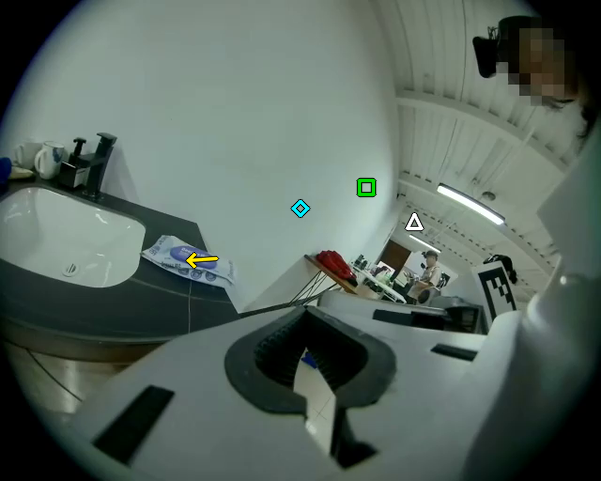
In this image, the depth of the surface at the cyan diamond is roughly 0.9 metres.
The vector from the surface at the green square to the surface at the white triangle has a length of 3.4 metres.
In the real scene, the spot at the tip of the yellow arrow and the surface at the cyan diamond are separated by 0.7 metres, point to point.
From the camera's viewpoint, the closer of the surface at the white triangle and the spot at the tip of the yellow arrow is the spot at the tip of the yellow arrow.
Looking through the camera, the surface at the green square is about 1.5 metres away.
